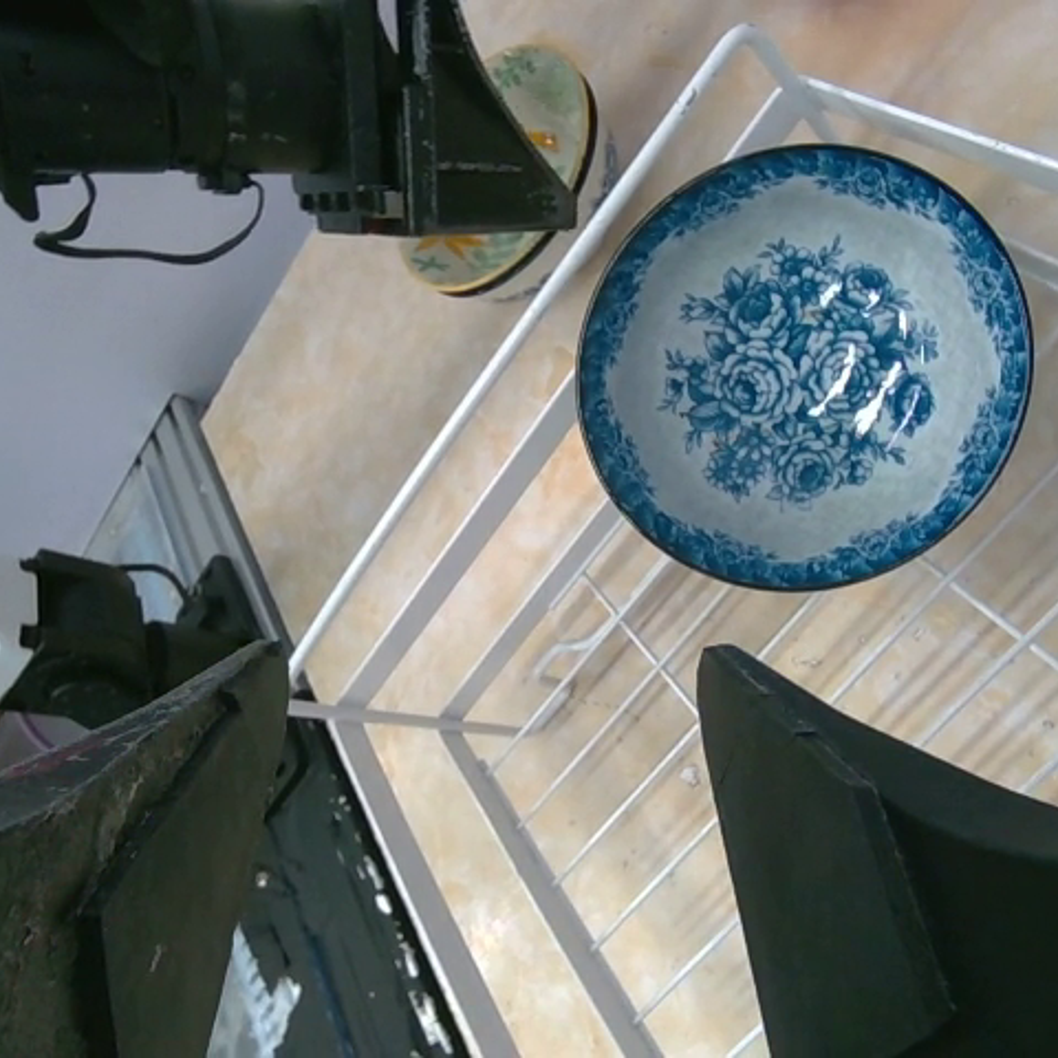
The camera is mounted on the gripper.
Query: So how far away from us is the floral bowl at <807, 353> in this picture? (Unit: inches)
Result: 10.7
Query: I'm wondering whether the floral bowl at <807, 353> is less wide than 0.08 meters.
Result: No
